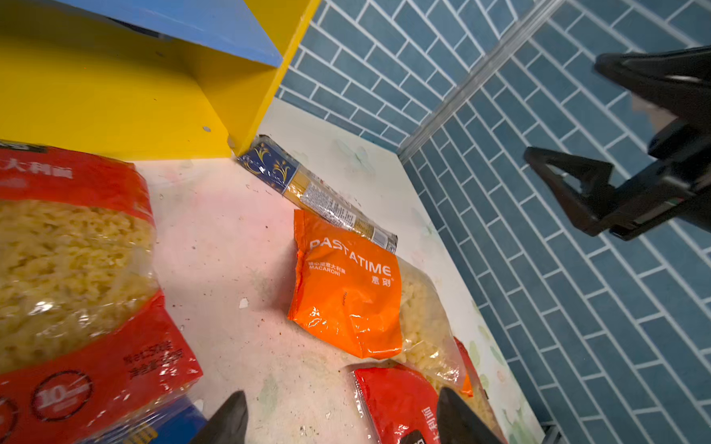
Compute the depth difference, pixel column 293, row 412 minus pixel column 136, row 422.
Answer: Pixel column 293, row 412 is 0.099 m farther back.
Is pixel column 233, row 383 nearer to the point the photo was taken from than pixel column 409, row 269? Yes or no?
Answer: Yes
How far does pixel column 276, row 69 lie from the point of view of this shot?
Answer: Looks like 0.313 m.
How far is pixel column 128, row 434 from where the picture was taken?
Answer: Looks like 0.137 m.
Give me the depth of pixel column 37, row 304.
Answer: Approximately 0.137 m.
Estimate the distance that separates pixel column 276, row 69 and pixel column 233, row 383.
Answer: I'd say 0.307 m.
